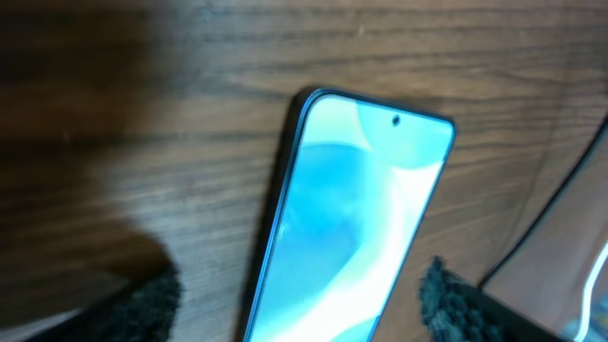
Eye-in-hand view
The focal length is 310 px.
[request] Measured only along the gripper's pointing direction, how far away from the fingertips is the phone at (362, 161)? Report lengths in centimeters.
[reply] 2.7
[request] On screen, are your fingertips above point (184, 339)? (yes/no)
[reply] Yes
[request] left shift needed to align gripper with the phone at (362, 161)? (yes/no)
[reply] No
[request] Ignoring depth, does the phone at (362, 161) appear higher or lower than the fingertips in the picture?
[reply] Higher
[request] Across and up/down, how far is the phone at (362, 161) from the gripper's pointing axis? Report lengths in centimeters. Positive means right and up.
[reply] (2.1, 2.9)
